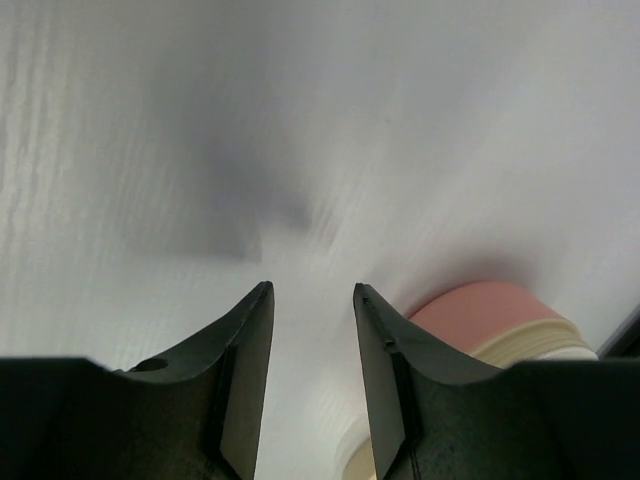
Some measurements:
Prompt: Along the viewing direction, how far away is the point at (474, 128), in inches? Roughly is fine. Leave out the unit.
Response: 6

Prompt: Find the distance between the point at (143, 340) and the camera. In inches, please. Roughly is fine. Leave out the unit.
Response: 6

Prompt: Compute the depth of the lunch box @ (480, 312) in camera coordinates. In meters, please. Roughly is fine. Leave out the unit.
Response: 0.19

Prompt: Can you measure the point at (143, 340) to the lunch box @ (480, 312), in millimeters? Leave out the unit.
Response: 154

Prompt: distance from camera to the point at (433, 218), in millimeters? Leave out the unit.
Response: 180

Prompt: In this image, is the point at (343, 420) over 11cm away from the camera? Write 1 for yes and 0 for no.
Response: 1

